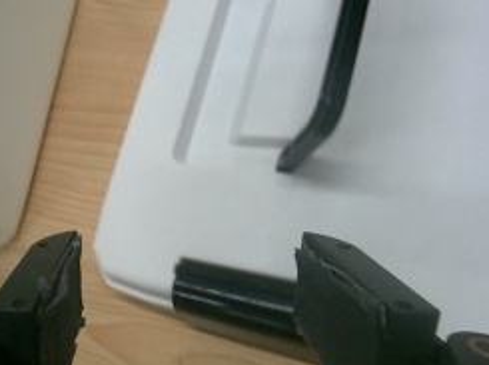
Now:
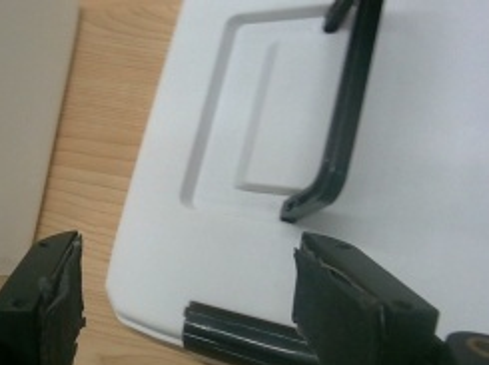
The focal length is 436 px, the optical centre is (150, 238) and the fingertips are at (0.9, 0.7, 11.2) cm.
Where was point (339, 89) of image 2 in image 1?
[337, 19]
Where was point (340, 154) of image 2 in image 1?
[337, 82]
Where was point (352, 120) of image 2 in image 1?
[351, 45]
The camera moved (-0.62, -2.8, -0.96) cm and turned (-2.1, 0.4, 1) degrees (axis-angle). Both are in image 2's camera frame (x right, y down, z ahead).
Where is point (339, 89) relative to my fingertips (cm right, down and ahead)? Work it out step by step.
Match in image 1: (337, 19)
Lens distortion: small
With the camera's turn undone = (337, 19) rotated by (2.1, -0.4, -1) degrees = (333, -4)
Disparity in y = -4 − 89 = -93 px
Pixels from centre = -4 − 238 = -242 px
Depth = (focal length × move down − pixels from centre × move ahead) / disparity = (436 × (-2.8) − (-242) × (-0.96)) / (-93) = (-1220.8 − 232.32) / (-93) = -1453.12 / (-93) = 15.6 cm
Right of the camera = (x − centre x) × depth / focal length = (339 − 150) × 15.6 / 436 = 6.8 cm
Down from the camera = (y − centre y) × depth / focal length = (89 − 238) × 15.6 / 436 = -5.3 cm
Offset = (right, down, depth) − fingertips = (6.8, -5.3, 15.6) − (0.9, 0.7, 11.2) = (5.9, -6.0, 4.4) cm
If I closed now, would that point be between the fingertips? no
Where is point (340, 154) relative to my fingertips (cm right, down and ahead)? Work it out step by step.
Match in image 1: (337, 82)
Lens distortion: small
With the camera's turn undone = (337, 82) rotated by (2.1, -0.4, -1) degrees = (333, 61)
Disparity in y = 61 − 154 = -93 px
Pixels from centre = 61 − 238 = -177 px
Depth = (focal length × move down − pixels from centre × move ahead) / disparity = (436 × (-2.8) − (-177) × (-0.96)) / (-93) = (-1220.8 − 169.92) / (-93) = -1390.72 / (-93) = 15.0 cm
Right of the camera = (x − centre x) × depth / focal length = (340 − 150) × 15.0 / 436 = 6.5 cm
Down from the camera = (y − centre y) × depth / focal length = (154 − 238) × 15.0 / 436 = -2.9 cm
Offset = (right, down, depth) − fingertips = (6.5, -2.9, 15.0) − (0.9, 0.7, 11.2) = (5.6, -3.6, 3.8) cm
If I closed now, would that point be between the fingertips? no
